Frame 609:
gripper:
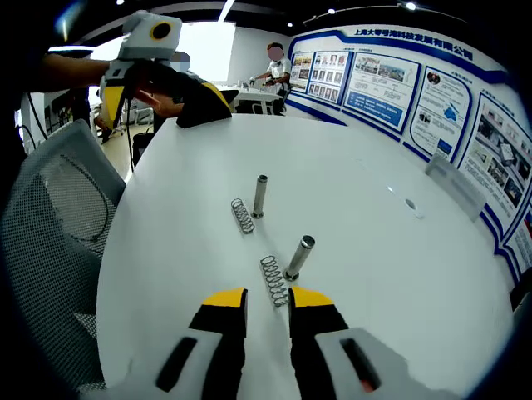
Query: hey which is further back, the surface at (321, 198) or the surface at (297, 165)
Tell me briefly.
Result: Farther: the surface at (297, 165)
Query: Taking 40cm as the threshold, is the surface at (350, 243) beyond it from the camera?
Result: no
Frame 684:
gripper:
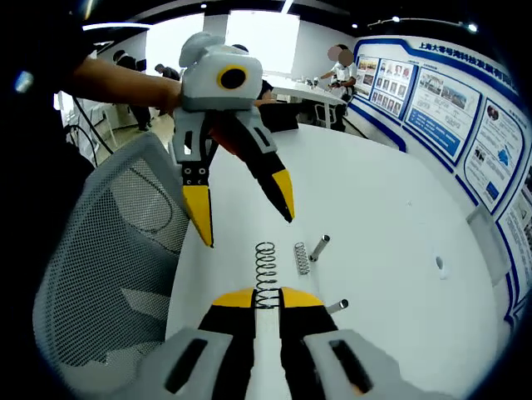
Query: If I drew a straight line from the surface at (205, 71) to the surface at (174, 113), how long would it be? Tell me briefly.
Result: Approximately 5.2cm.
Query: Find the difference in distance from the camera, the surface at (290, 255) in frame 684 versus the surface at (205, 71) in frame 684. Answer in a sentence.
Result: Depth difference is 16.6cm.
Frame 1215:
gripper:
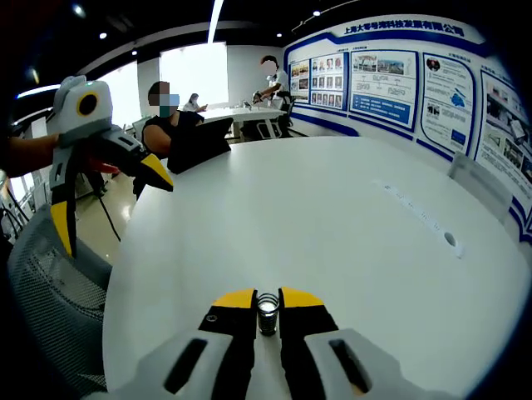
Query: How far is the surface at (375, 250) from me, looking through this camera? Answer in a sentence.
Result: That's 21.6cm.
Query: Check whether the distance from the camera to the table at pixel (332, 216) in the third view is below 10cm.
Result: no
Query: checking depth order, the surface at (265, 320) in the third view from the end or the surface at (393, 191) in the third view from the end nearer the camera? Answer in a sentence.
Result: The surface at (265, 320) in the third view from the end is the nearer one.
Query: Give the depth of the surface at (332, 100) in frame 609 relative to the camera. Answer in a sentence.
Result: I'd estimate 256.6cm.
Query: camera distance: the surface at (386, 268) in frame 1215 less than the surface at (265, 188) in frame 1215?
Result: yes
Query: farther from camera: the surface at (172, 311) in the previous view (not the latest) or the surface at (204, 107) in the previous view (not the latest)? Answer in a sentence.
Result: I'd go with the surface at (172, 311) in the previous view (not the latest).
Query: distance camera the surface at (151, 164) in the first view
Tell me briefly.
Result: About 29.4cm.
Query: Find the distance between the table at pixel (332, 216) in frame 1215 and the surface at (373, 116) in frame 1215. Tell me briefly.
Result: About 244.3cm apart.
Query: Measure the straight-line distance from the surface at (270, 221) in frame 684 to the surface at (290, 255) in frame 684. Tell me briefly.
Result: Looks like 7.4cm.
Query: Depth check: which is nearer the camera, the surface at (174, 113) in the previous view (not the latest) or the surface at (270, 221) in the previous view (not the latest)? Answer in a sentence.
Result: The surface at (174, 113) in the previous view (not the latest) is nearer.
